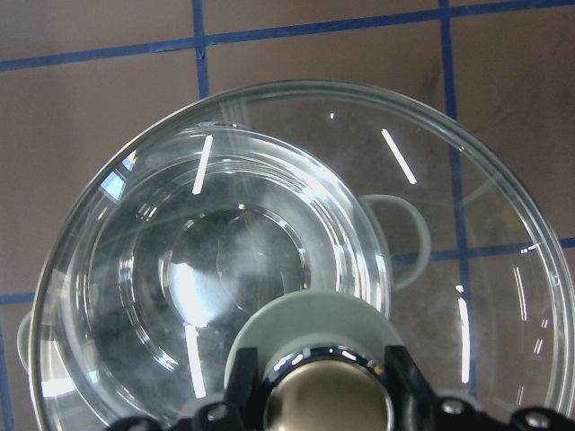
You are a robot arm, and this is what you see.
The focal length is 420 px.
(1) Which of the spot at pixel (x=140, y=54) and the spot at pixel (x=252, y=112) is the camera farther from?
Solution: The spot at pixel (x=140, y=54).
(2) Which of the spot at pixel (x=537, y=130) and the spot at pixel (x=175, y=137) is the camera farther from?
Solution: The spot at pixel (x=537, y=130).
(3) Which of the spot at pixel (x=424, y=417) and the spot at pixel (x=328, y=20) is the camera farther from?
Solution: The spot at pixel (x=328, y=20).
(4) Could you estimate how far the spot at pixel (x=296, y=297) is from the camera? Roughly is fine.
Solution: 165mm.
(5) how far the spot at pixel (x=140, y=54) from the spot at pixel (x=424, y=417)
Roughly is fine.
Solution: 411mm.
